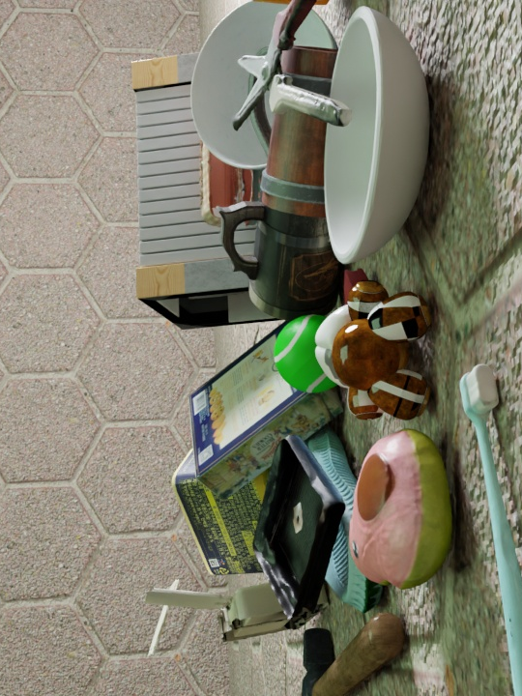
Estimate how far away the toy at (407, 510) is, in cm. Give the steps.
Endpoints: (401, 430), (401, 589)
Actual size ~ 9.2 cm
Apparent size = 589 - 430 = 159 px
Focal length ~ 890 px
Depth = focal length * actual size / apparent size = 890 * 9.2 / 159 = 51.5 cm
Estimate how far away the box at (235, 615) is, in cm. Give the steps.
Endpoints: (149, 645), (287, 620)
Actual size ~ 14.6 cm
Apparent size = sqrt((287 - 149)**2 + (645 - 620)**2) = 140 px
Depth = focal length * actual size / apparent size = 890 * 14.6 / 140 = 92.8 cm
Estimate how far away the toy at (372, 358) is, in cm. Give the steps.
Endpoints: (372, 280), (372, 419)
Actual size ~ 8.8 cm
Apparent size = 419 - 280 = 139 px
Depth = focal length * actual size / apparent size = 890 * 8.8 / 139 = 56.3 cm
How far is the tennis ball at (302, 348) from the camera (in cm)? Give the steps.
Endpoints: (297, 317), (310, 393)
Actual size ~ 6.4 cm
Apparent size = sqrt((310 - 297)**2 + (393 - 317)**2) = 77 px
Depth = focal length * actual size / apparent size = 890 * 6.4 / 77 = 74.0 cm
